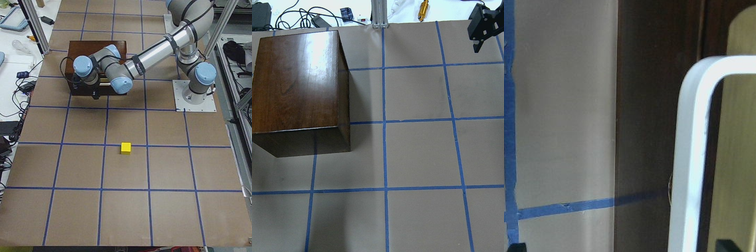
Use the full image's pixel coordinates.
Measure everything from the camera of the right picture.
Taken left-right from the claw, the brass plate seen at [742, 142] is located 5 cm to the right.
In the tool frame, the up-or-down offset from the tool line to the brass plate seen at [742, 142] is 6 cm up.
